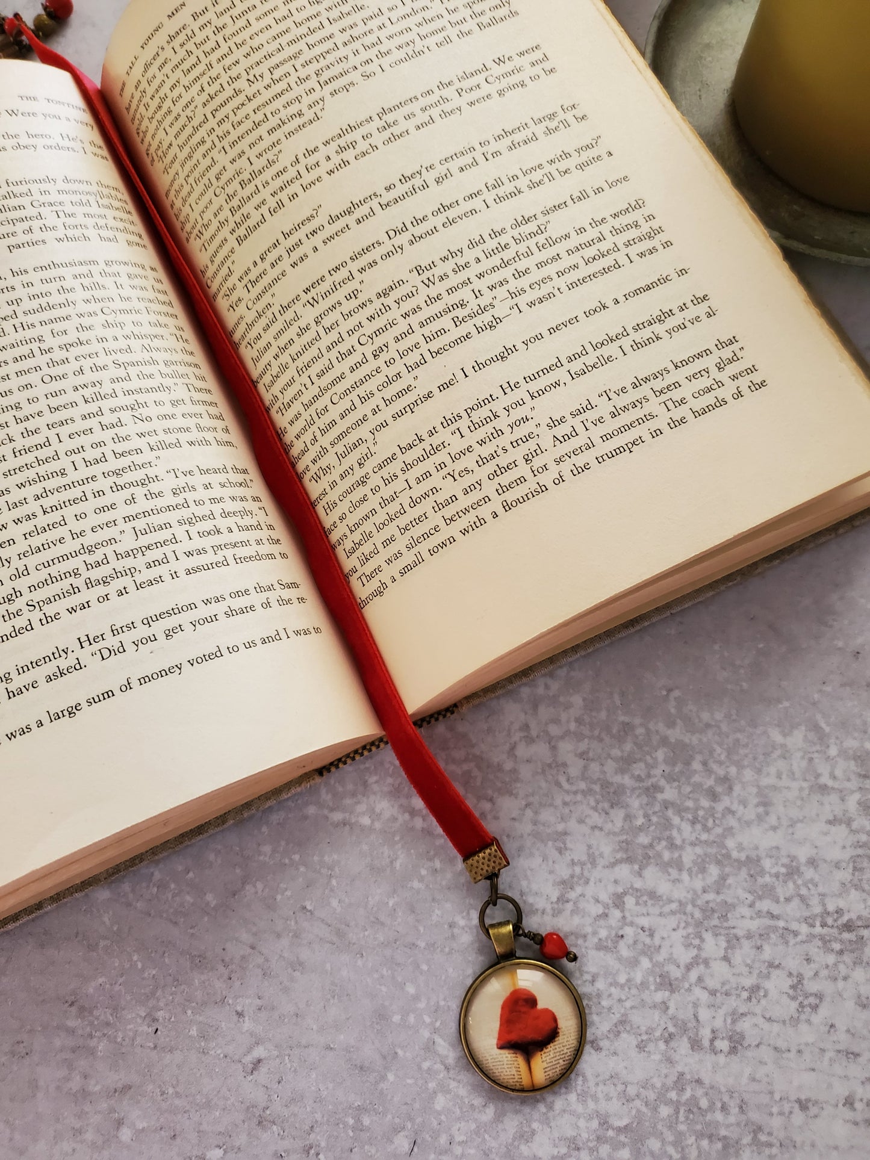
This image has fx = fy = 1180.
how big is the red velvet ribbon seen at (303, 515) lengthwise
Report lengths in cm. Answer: 21
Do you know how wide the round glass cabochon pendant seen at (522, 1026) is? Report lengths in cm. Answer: 3
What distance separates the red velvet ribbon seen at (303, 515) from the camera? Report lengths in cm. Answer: 27
